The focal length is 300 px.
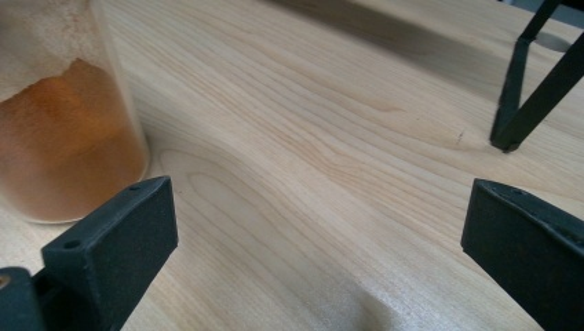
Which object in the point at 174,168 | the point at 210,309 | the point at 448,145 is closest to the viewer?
the point at 210,309

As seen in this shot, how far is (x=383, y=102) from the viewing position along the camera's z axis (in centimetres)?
24.6

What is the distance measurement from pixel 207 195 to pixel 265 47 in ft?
0.536

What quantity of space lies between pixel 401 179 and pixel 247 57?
164mm

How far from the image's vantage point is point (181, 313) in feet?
0.428

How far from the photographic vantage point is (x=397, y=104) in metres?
0.248

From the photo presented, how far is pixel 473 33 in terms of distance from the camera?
35.7cm

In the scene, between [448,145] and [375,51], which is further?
[375,51]

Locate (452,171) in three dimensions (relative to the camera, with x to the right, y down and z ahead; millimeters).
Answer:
(112, 4, 208)

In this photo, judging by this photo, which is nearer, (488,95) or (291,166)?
(291,166)

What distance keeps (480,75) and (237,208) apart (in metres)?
0.279

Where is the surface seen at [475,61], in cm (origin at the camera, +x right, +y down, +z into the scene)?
(19.4, -11.0, 31.4)

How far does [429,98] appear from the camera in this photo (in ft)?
0.849

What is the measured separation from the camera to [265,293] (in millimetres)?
141

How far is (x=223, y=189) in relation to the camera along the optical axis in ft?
0.568

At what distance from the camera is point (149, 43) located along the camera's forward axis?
0.825ft
